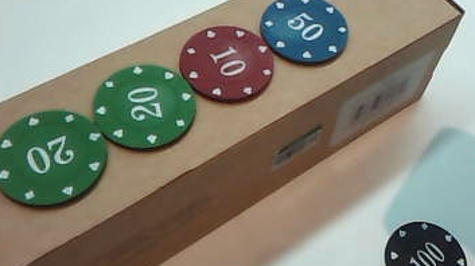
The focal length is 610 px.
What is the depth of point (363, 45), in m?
0.268
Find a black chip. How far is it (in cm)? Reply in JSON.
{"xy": [425, 259], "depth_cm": 28.7}
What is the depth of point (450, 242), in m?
0.294
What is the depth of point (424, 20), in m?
0.281
